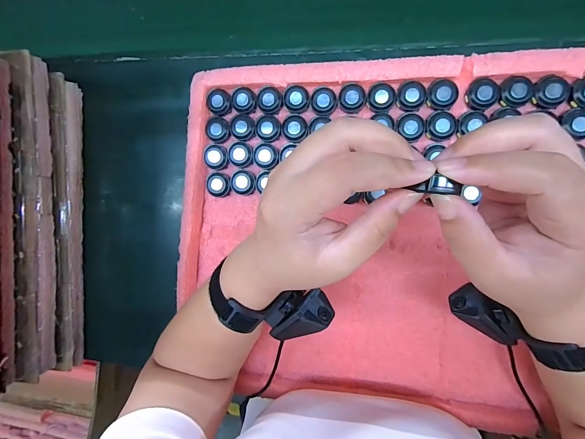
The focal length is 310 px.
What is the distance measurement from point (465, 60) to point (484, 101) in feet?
0.151

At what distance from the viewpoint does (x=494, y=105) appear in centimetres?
31.3

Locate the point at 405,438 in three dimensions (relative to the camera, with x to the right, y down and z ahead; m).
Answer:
(0.096, 0.186, 0.263)

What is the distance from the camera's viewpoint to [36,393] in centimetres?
71.6

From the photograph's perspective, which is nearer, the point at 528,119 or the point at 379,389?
the point at 528,119

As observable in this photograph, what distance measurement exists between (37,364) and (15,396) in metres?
0.515

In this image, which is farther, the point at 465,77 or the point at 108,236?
the point at 108,236

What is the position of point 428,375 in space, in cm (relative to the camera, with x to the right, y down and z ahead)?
(15.0, 17.2, 34.0)

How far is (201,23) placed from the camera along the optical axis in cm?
41.1

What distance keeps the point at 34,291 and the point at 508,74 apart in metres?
0.562

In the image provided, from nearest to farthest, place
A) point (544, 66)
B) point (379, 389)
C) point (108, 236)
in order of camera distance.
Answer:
point (544, 66), point (379, 389), point (108, 236)

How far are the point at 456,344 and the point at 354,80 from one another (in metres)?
0.303

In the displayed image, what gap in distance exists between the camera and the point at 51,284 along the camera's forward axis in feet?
1.232

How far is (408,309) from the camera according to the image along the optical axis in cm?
34.5

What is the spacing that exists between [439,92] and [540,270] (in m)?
0.228

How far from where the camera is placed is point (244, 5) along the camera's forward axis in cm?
41.8

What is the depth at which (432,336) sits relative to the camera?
13.40 inches

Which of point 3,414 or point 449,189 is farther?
point 3,414

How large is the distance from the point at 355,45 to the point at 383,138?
280 millimetres

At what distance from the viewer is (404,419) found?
11.10 inches

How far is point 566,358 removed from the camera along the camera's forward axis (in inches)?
8.19

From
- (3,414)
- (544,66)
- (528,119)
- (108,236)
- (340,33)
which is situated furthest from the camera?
(3,414)

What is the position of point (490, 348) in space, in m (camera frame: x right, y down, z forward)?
(0.210, 0.136, 0.327)
